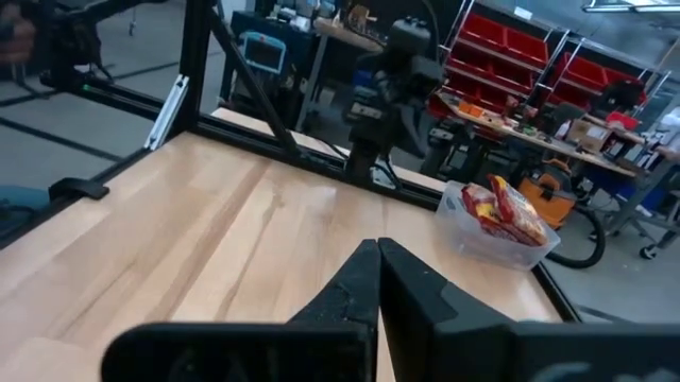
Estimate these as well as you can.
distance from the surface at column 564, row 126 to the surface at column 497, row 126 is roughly 0.89 metres
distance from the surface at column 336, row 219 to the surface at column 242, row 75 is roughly 0.31 metres
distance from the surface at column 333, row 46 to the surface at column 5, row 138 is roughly 2.16 metres
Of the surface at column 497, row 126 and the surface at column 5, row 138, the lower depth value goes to the surface at column 5, row 138.
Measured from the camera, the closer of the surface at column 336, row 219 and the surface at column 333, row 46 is the surface at column 336, row 219.
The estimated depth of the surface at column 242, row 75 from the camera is 0.62 metres.
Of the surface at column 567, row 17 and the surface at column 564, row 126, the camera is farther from the surface at column 567, row 17.
